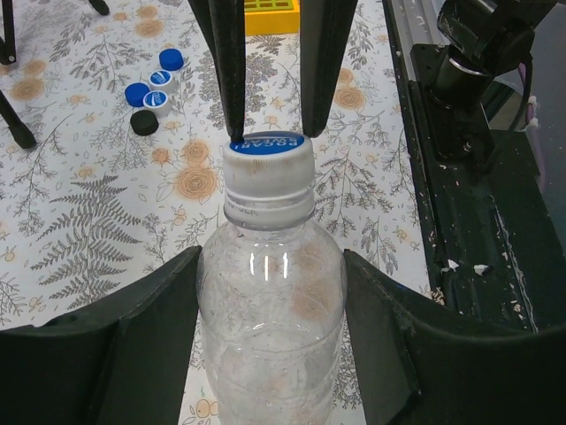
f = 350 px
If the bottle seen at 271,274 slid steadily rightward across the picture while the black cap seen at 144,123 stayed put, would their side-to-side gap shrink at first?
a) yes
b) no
b) no
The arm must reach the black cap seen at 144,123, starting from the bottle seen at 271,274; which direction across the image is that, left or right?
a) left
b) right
a) left
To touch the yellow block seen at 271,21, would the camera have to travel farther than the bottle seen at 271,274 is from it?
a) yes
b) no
a) yes
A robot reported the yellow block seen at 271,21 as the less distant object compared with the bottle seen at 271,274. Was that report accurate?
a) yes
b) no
b) no
